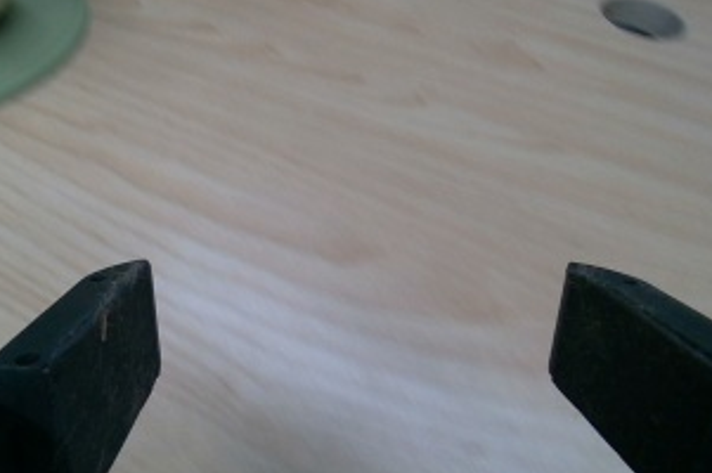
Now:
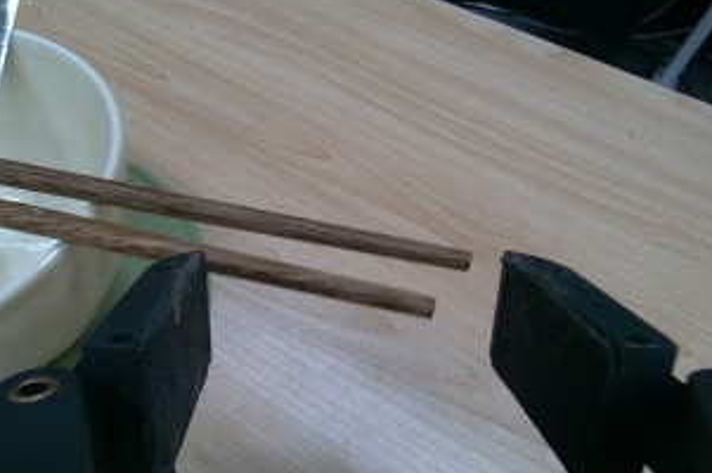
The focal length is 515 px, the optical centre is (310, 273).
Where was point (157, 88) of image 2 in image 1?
out of view
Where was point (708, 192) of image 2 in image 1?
out of view
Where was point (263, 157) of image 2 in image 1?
out of view
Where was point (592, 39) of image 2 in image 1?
out of view
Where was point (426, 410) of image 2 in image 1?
[233, 62]
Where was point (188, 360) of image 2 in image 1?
on the gripper
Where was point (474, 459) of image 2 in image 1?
[261, 80]
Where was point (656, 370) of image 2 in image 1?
on the gripper
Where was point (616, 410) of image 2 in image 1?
on the gripper
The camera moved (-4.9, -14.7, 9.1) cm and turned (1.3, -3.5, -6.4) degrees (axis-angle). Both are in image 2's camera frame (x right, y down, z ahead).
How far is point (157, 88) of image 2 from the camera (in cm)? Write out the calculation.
Match in image 1: out of view, so can't triangulate
Depth by eye ≈ 25.6 cm
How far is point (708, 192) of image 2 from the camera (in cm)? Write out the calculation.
Match in image 1: out of view, so can't triangulate
Depth by eye ≈ 24.1 cm
